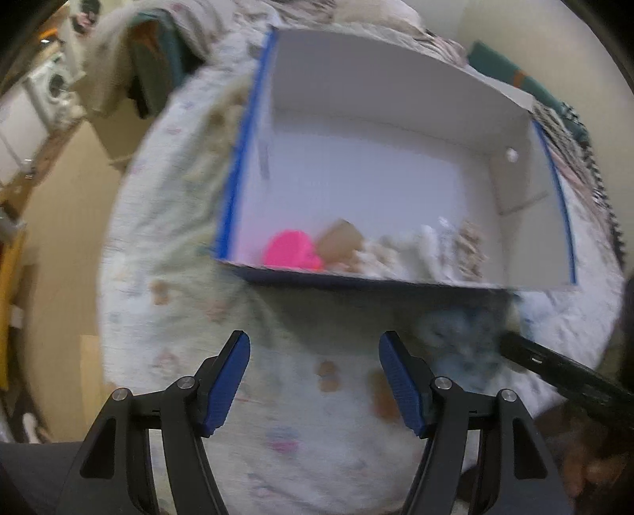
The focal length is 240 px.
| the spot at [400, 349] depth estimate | 9.6 centimeters |
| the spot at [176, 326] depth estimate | 19.1 centimeters |
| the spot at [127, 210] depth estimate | 22.8 centimeters |
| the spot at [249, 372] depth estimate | 18.4 centimeters |
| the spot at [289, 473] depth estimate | 15.0 centimeters |
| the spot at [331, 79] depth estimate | 20.7 centimeters |
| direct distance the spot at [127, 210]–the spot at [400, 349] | 31.5 centimeters |
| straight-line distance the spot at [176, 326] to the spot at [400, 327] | 20.7 centimeters |
